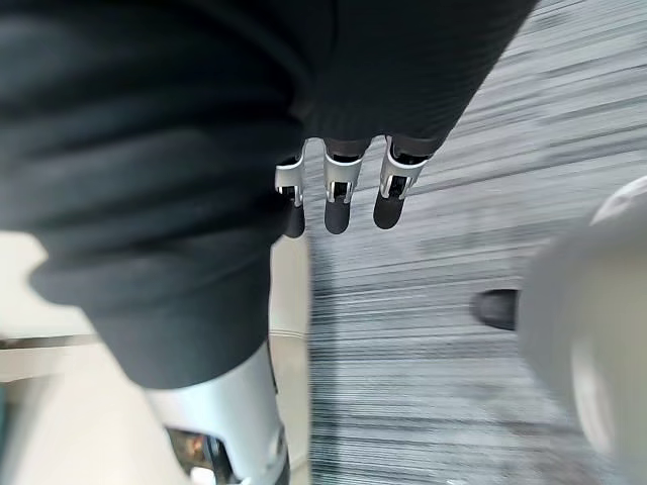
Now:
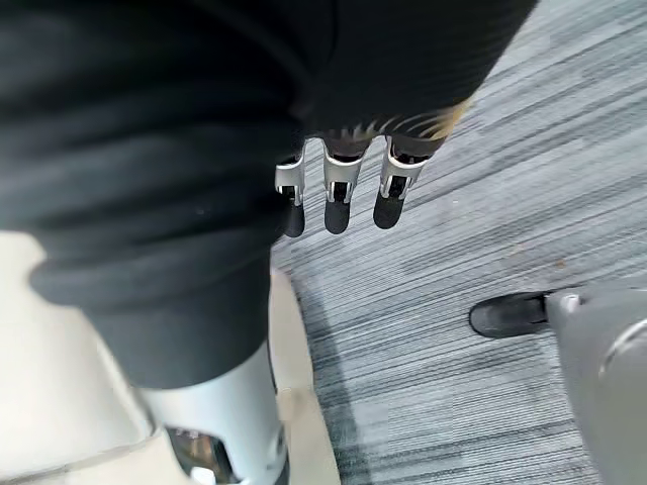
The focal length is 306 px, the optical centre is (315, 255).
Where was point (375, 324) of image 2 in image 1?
[378, 295]
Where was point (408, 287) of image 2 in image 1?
[420, 266]
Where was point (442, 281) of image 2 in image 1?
[454, 266]
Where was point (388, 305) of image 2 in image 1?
[396, 279]
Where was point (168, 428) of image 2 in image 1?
on the gripper
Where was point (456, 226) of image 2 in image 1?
[483, 216]
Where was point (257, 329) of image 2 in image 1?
on the gripper
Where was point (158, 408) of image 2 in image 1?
on the gripper
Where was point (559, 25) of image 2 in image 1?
[643, 33]
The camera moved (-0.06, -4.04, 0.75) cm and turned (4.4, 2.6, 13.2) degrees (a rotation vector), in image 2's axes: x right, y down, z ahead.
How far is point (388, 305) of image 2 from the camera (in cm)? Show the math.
Match in image 1: (396, 279)
Lens distortion: small
Corrected for the turn = (396, 279) rotated by (-4.4, -2.6, -13.2) degrees = (388, 285)
Parallax in y = 285 - 305 = -20 px
Pixels from centre = 285 - 255 = 30 px
Depth = (focal length * move down - pixels from centre * move ahead) / parallax = (306 * (-4.04) - 30 * 0.75) / (-20) = (-1236.24 - 22.5) / (-20) = -1258.74 / (-20) = 62.9 cm
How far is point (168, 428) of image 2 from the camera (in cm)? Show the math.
Match in image 1: it moves with the camera, so can't triangulate
Depth by eye ≈ 6.3 cm
